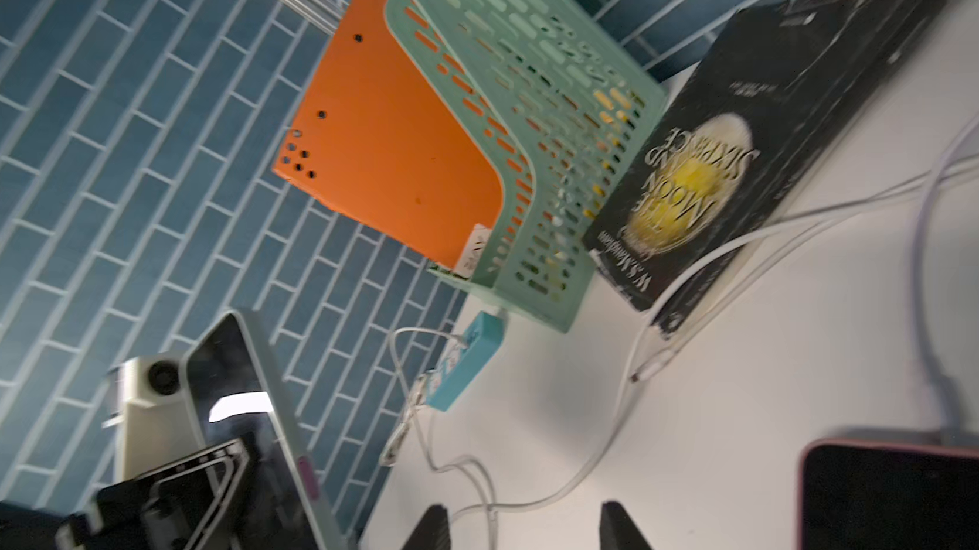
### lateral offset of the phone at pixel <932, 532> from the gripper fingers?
Approximately 14.3cm to the right.

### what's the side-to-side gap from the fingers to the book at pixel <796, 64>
Roughly 17.3cm to the right for the book at pixel <796, 64>.

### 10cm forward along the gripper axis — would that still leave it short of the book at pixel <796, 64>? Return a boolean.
True

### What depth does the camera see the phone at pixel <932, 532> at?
I'd say 13.5cm.

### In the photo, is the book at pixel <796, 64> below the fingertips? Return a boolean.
False.

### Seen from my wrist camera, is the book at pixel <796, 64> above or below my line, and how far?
I'd say 9.7cm up.

